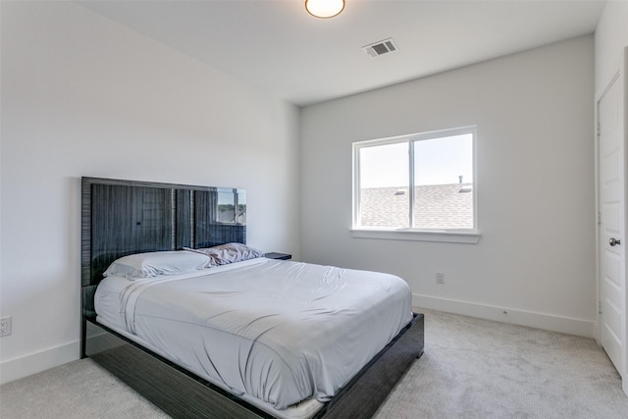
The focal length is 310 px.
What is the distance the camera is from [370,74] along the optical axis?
338 centimetres

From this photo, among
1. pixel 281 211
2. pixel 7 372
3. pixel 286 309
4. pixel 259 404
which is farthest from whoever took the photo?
pixel 281 211

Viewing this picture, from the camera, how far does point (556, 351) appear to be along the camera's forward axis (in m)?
2.36

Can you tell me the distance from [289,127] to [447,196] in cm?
229

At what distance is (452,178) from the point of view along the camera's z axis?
11.0ft

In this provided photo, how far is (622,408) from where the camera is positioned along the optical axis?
5.51ft

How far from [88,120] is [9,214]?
0.84 m

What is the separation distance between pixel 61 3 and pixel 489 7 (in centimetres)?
314

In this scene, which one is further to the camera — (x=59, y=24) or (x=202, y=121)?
(x=202, y=121)

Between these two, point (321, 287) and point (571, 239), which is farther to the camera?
point (571, 239)

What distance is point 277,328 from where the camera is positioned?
4.40 feet

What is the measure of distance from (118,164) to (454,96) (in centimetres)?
332

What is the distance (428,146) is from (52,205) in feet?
11.6

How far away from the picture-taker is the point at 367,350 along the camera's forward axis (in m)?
1.61

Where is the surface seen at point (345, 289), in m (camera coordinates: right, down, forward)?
(0.21, 0.52, 1.97)

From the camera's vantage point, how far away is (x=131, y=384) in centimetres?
184

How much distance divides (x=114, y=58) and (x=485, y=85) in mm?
3428

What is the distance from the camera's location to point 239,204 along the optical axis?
3.48m

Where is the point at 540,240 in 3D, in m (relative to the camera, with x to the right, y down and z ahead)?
(2.12, 0.29, 2.86)

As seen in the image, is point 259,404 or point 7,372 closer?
point 259,404

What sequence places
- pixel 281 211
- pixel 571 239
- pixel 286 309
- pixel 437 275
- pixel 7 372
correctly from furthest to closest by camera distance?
pixel 281 211 → pixel 437 275 → pixel 571 239 → pixel 7 372 → pixel 286 309

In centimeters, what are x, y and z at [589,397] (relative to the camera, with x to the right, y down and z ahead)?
(160, 110, 178)

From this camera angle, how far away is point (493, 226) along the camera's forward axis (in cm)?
309
